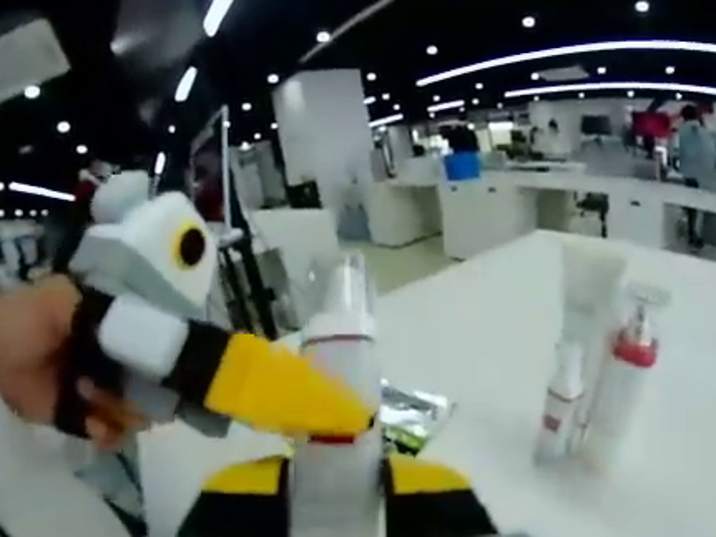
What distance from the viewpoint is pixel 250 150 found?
4804 millimetres

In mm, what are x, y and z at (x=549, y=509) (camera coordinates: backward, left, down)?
(-202, -162, 190)

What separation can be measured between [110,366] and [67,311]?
0.041m

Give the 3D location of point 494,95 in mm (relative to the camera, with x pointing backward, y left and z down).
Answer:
(-4921, -2248, -2876)

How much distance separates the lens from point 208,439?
0.351 m

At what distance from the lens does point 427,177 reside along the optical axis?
3183 mm

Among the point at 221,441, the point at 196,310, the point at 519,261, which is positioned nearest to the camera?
the point at 196,310

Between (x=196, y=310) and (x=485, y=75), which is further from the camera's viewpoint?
(x=485, y=75)

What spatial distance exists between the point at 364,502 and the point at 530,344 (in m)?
0.440

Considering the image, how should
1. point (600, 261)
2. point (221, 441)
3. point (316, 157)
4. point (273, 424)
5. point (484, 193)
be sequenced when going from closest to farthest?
point (273, 424)
point (600, 261)
point (221, 441)
point (484, 193)
point (316, 157)

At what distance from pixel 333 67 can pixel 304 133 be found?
3.992 ft

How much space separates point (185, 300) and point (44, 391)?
95 mm

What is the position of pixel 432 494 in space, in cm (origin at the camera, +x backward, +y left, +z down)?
(-7.9, -2.2, 6.1)

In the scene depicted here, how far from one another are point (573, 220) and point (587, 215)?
0.482ft

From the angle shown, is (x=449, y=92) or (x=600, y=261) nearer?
(x=600, y=261)

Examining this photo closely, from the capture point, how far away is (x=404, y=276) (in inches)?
111.51

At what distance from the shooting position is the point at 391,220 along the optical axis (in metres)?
3.731

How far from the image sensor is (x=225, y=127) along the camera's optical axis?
55.7cm

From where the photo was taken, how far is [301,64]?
4.040 meters

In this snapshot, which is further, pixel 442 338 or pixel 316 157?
pixel 316 157

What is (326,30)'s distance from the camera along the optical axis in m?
3.175

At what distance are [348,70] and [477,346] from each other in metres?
4.627

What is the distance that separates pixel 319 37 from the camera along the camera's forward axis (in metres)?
3.245
